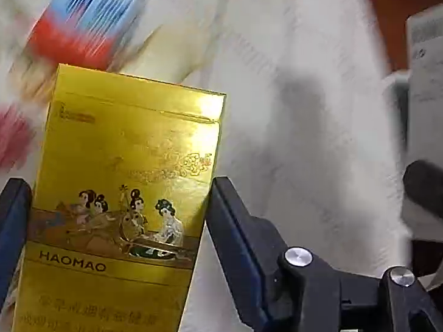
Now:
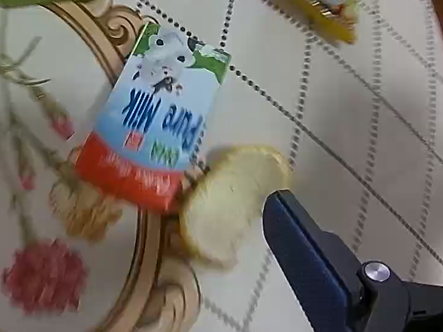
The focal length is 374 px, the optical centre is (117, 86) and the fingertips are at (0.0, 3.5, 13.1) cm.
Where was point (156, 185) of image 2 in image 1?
[89, 45]
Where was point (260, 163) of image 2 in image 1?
[178, 47]
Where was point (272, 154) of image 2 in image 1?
[188, 40]
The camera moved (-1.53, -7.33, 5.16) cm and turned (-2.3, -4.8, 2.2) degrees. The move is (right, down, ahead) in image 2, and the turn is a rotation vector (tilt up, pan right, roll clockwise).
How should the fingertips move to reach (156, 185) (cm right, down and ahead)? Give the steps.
Same point in image 1: (89, 45)
Lens distortion: small
Corrected for the turn = (89, 45) rotated by (2.3, 4.8, -2.2) degrees = (118, 30)
Disparity in y = 30 - 185 = -155 px
Pixels from centre = 30 - 86 = -56 px
Depth = (focal length × move down - pixels from centre × move ahead) / disparity = (374 × (-7.33) - (-56) × 5.16) / (-155) = (-2741.42 - (-288.96)) / (-155) = -2452.46 / (-155) = 15.8 cm
Right of the camera = (x - centre x) × depth / focal length = (156 - 117) × 15.8 / 374 = 1.6 cm
Down from the camera = (y - centre y) × depth / focal length = (185 - 86) × 15.8 / 374 = 4.2 cm
Offset = (right, down, depth) - fingertips = (1.6, 4.2, 15.8) - (0.0, 3.5, 13.1) = (1.6, 0.7, 2.7) cm
Between the fingers? no
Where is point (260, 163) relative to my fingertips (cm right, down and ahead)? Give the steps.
Same point in image 1: (178, 47)
Lens distortion: large, but it has little effect on this depth
Corrected for the turn = (178, 47) rotated by (2.3, 4.8, -2.2) degrees = (209, 28)
Disparity in y = 28 - 163 = -135 px
Pixels from centre = 28 - 86 = -58 px
Depth = (focal length × move down - pixels from centre × move ahead) / disparity = (374 × (-7.33) - (-58) × 5.16) / (-135) = (-2741.42 - (-299.28)) / (-135) = -2442.14 / (-135) = 18.1 cm
Right of the camera ≈ 7.4 cm
Down from the camera ≈ 4.0 cm
Offset = (right, down, depth) - fingertips = (7.4, 4.0, 18.1) - (0.0, 3.5, 13.1) = (7.4, 0.5, 5.0) cm
Between the fingers? no
